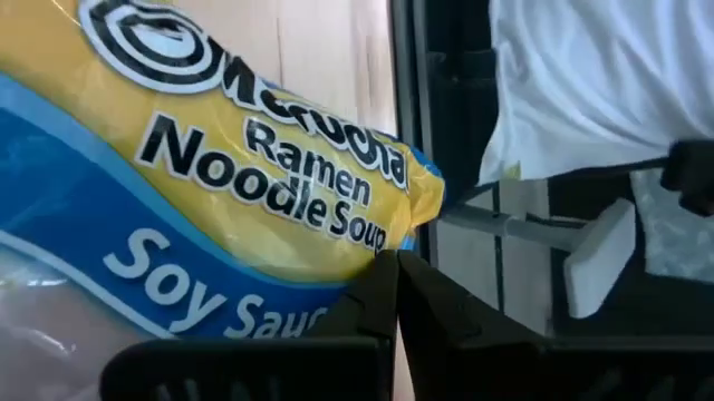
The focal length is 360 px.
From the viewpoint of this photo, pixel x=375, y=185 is 102 millimeters away.
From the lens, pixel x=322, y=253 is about 90 millimeters away.
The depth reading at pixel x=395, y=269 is 90 millimeters.
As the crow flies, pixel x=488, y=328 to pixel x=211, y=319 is 56 millimeters.
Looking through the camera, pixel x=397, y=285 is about 82 millimeters away.
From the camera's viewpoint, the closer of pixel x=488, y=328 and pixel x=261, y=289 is pixel x=488, y=328.
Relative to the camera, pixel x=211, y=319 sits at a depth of 76 millimeters.
